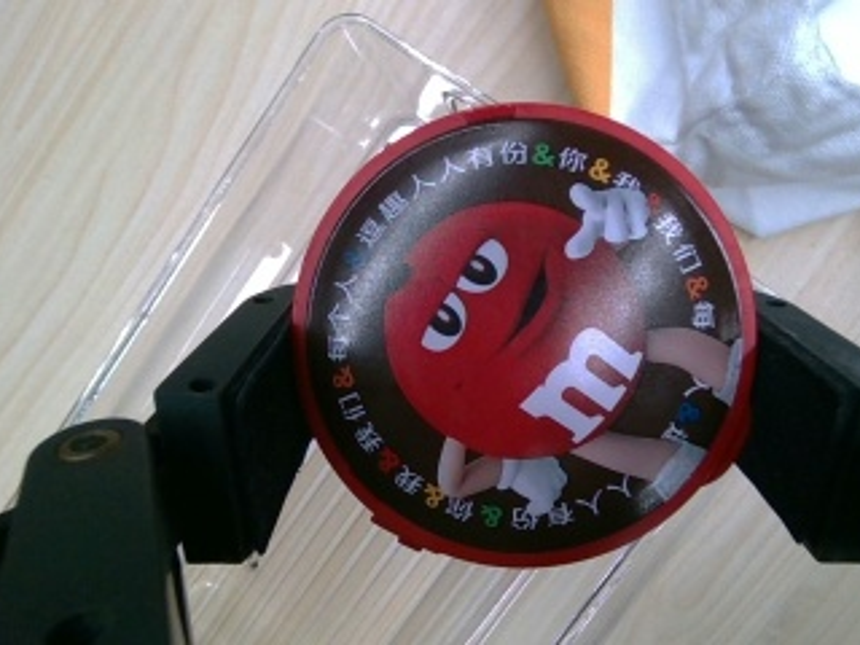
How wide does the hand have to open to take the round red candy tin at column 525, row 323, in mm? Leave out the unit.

59

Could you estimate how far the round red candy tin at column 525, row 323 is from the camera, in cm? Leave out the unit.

7.2

